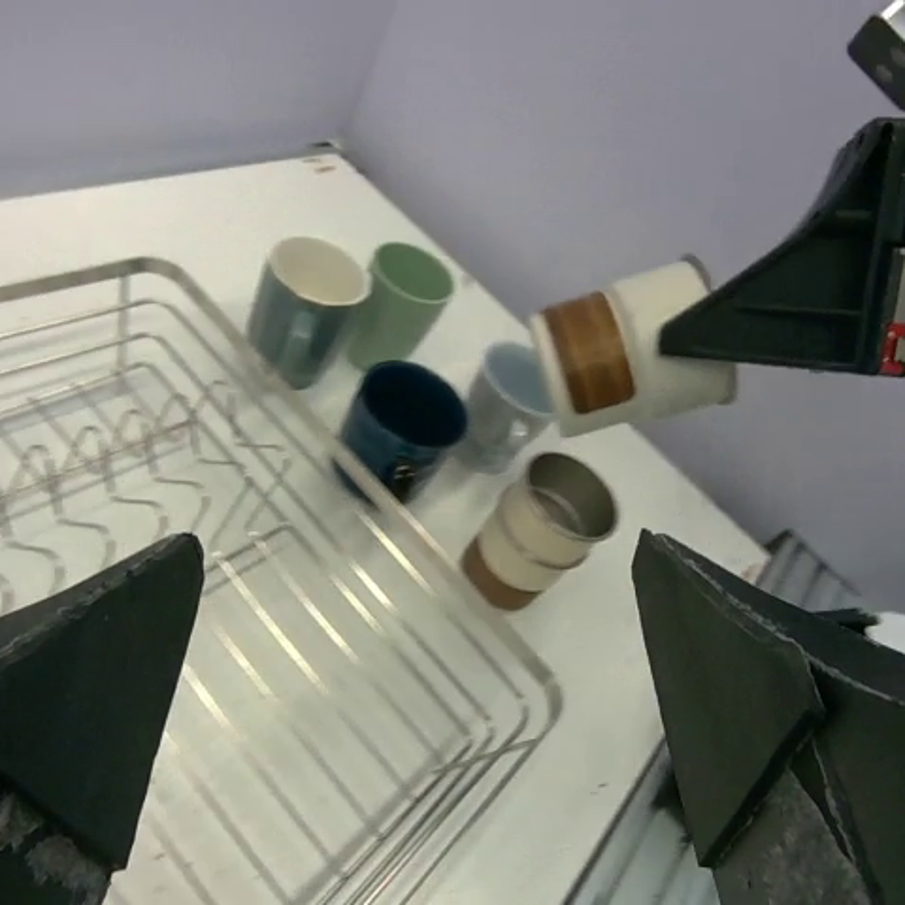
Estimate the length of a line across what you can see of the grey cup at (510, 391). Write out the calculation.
True size ≈ 11.5 cm
Opposite edges: (501, 472), (517, 343)
Size in the image = √((517 - 501)² + (472 - 343)²) = 130 px
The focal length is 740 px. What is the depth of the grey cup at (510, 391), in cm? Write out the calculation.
Distance from the camera = focal length · true size / size in the image = 740 · 11.5 / 130 = 65.5 cm
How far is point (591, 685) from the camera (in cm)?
57.3
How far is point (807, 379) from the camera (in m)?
0.741
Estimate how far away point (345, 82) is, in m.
0.884
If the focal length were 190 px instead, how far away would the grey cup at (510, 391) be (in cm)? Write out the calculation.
Distance from the camera = focal length · true size / size in the image = 190 · 11.5 / 130 = 16.8 cm
